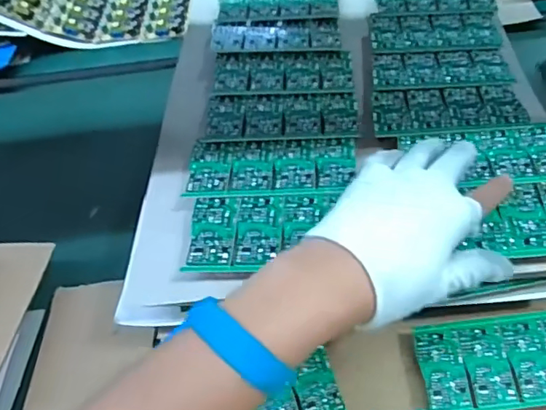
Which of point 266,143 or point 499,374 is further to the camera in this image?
point 266,143

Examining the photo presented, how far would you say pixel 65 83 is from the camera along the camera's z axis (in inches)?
33.55

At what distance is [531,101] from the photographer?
458 millimetres

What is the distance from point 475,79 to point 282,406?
0.345 metres

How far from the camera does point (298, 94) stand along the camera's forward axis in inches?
19.53

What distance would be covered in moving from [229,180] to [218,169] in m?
0.017

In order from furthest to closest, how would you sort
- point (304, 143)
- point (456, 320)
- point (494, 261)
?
1. point (304, 143)
2. point (456, 320)
3. point (494, 261)

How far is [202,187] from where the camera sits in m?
0.421

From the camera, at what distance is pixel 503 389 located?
1.162 feet

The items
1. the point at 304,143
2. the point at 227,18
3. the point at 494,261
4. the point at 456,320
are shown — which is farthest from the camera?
the point at 227,18

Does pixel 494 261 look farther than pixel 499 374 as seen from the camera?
No

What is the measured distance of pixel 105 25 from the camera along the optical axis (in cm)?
84.1

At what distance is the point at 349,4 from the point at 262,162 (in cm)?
30.4

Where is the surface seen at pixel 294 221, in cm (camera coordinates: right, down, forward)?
(1.9, 1.3, 39.0)

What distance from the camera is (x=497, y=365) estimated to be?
1.200 ft

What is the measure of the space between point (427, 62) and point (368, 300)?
0.310 meters

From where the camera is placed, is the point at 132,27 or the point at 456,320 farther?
the point at 132,27

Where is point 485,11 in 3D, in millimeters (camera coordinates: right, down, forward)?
(238, -215, 547)

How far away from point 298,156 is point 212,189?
7.6cm

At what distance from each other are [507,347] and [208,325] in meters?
0.238

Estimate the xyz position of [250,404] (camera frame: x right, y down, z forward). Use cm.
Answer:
(-1.0, 11.0, 28.4)

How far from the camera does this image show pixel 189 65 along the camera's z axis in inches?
22.18

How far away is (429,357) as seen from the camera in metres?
0.381
